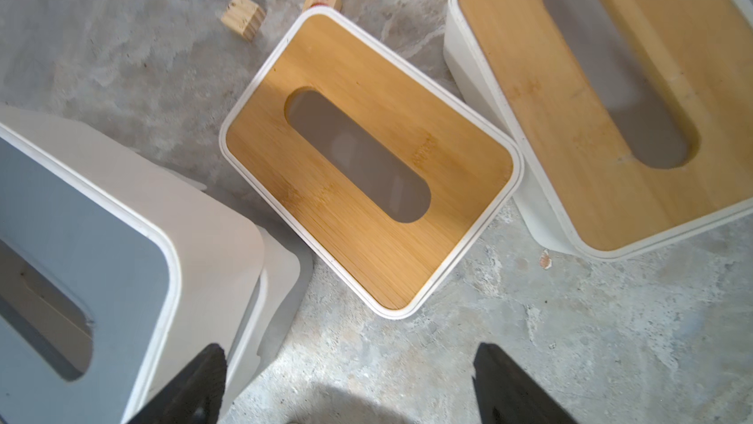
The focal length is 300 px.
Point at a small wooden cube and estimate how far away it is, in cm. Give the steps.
Location: (242, 17)
Edges: (227, 6), (259, 27)
Apparent span = √((259 - 227)² + (27 - 6)²) = 38 px
Actual span ≈ 3.5 cm
Depth = focal length × actual span / apparent span = 300 × 3.5 / 38 = 27.6 cm
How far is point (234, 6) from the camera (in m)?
0.291
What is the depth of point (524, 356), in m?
0.215
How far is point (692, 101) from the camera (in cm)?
15.9
